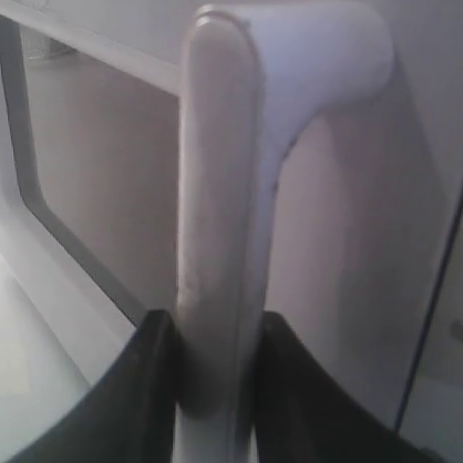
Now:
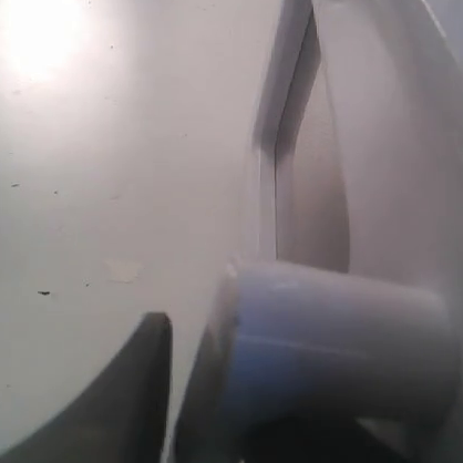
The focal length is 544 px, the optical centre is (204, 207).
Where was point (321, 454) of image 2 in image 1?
on the gripper
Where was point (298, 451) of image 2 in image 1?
on the gripper
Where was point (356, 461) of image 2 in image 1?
on the gripper
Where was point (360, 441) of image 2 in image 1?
on the gripper
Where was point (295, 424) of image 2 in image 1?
on the gripper
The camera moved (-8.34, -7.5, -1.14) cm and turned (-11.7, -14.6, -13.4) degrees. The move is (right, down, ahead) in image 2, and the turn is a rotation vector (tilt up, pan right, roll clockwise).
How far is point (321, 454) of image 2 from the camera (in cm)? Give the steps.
Match in image 1: it moves with the camera, so can't triangulate
Depth by eye ≈ 6.7 cm
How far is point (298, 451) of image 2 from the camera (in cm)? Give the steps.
Match in image 1: it moves with the camera, so can't triangulate
Depth by eye ≈ 6.9 cm
